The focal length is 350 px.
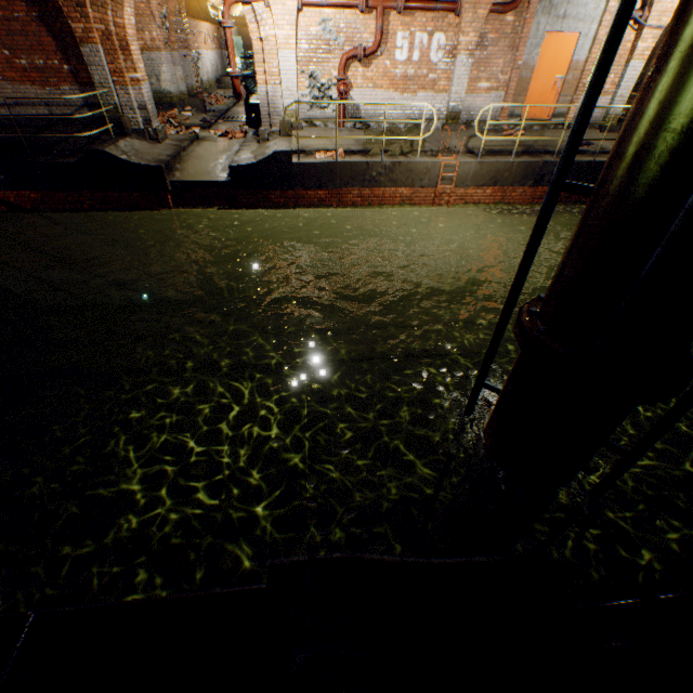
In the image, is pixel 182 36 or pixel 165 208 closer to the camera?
pixel 165 208

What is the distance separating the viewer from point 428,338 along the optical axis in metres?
11.7

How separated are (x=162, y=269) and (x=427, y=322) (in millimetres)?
8741

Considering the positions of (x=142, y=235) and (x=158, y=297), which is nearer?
(x=142, y=235)

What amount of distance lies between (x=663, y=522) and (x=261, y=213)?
12103mm

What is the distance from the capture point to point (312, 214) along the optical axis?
33.6 ft

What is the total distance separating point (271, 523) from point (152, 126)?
1151 centimetres

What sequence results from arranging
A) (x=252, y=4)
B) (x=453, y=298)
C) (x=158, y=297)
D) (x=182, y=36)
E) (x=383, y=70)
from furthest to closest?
(x=182, y=36), (x=453, y=298), (x=158, y=297), (x=383, y=70), (x=252, y=4)

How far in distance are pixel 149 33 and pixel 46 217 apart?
856 centimetres

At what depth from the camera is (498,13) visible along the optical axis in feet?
30.8

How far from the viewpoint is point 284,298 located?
11.9 m

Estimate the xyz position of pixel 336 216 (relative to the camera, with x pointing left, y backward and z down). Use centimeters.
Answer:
(31, -1033, -389)

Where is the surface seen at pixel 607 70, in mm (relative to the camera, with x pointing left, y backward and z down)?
(-1626, -2154, -1713)

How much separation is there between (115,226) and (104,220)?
0.29 meters

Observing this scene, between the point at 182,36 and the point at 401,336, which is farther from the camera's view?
the point at 182,36

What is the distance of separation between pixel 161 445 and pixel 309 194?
25.5 ft

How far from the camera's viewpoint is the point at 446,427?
9.31m

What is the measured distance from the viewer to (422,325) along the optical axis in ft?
39.0

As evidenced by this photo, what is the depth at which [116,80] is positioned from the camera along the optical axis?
31.0 ft

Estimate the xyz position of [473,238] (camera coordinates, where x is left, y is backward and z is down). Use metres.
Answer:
(-4.14, -11.28, -3.51)

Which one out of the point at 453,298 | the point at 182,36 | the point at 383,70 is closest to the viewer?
the point at 383,70

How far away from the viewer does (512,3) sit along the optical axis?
927 centimetres

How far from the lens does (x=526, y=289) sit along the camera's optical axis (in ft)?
41.8
